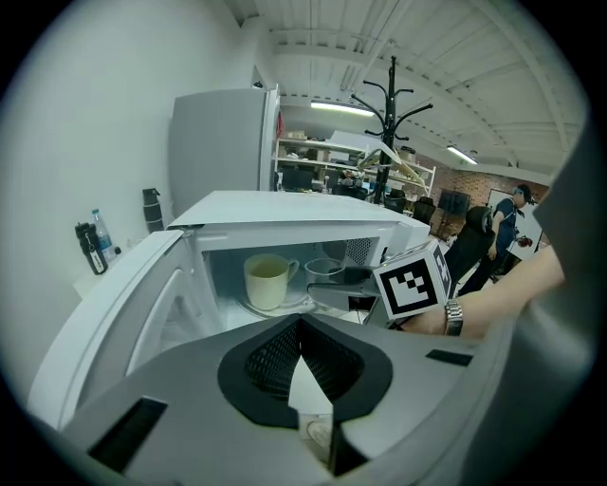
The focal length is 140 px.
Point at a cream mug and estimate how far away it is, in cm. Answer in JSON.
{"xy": [267, 282], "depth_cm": 23.5}
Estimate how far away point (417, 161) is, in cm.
308.6
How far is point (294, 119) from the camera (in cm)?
283.4
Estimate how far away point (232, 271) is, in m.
0.357
